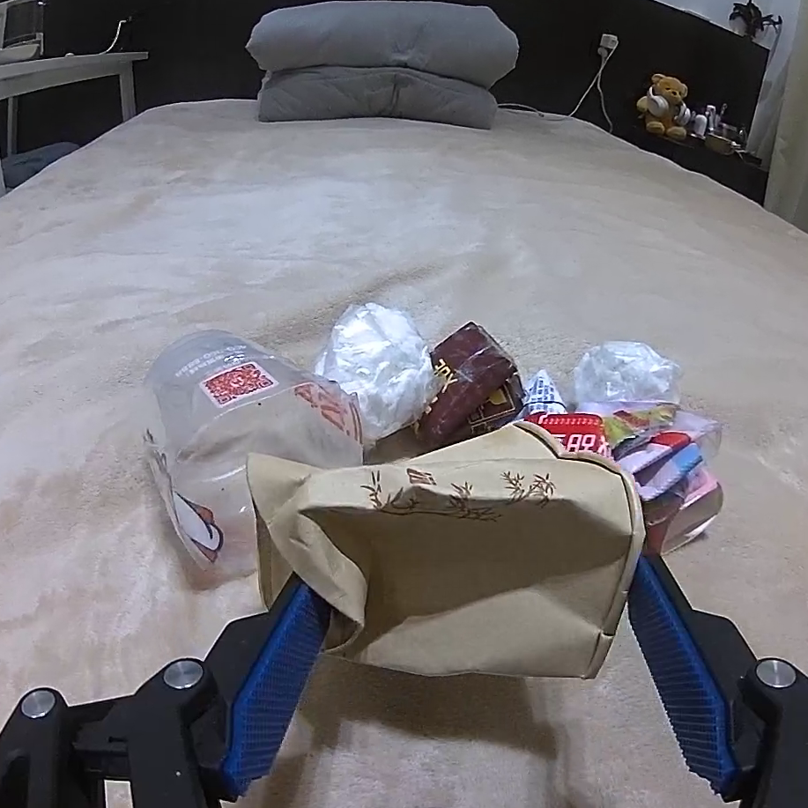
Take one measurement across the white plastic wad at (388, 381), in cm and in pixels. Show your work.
Physical size ≈ 5.4 cm
Endpoints: (343, 315), (415, 421)
Size in pixels = √((415 − 343)² + (421 − 315)²) = 128 px
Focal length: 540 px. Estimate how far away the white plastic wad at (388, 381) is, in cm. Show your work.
Depth = focal length × physical size / size in pixels = 540 × 5.4 / 128 = 22.8 cm
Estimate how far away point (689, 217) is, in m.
0.707
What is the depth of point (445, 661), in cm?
11.3
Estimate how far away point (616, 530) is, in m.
0.107
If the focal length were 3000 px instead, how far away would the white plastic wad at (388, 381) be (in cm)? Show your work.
Depth = focal length × physical size / size in pixels = 3000 × 5.4 / 128 = 126.6 cm
